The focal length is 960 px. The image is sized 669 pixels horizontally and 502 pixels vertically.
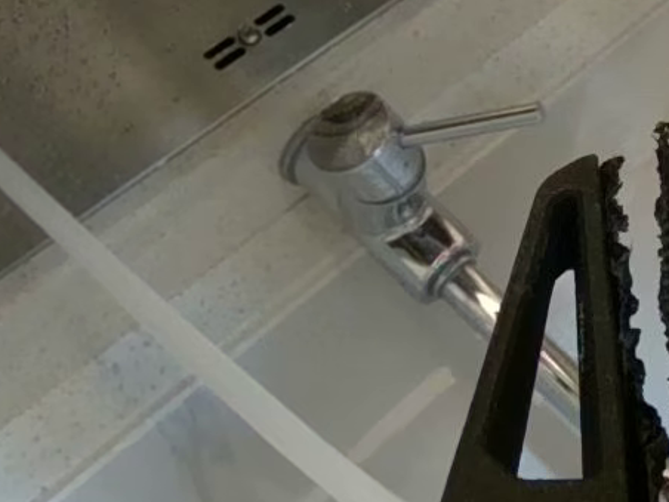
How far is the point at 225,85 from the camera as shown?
20.52 inches

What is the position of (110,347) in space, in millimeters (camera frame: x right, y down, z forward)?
(-120, 53, 566)

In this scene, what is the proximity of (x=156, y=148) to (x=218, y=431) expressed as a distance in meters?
0.156

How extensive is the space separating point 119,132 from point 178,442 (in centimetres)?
16.7

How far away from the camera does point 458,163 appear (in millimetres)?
631

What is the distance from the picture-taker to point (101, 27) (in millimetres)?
537

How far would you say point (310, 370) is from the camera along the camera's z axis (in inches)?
23.27

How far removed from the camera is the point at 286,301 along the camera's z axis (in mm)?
606

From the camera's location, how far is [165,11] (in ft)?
1.767

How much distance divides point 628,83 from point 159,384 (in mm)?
359

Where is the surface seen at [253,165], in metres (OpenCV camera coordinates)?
(-0.043, -0.049, 0.557)

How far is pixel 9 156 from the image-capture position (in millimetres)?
505

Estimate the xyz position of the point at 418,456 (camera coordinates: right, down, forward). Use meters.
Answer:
(0.049, 0.120, 0.559)

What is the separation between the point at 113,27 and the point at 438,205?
0.685 ft

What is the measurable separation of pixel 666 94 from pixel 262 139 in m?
0.281

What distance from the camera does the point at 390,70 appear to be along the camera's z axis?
580mm

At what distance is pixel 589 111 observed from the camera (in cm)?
62.8
